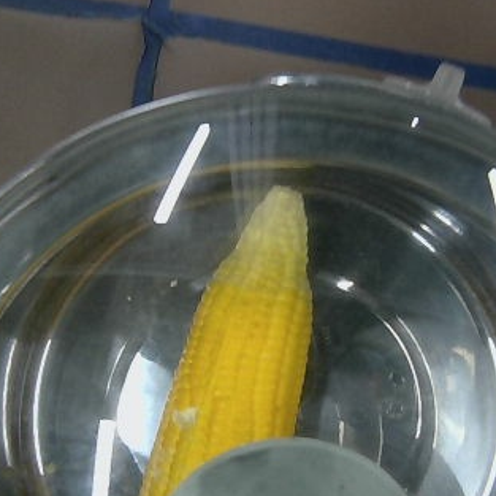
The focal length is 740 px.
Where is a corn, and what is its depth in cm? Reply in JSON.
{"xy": [240, 379], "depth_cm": 24.6}
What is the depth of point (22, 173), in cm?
19.4
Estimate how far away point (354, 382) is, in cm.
30.2
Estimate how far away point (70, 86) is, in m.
0.319
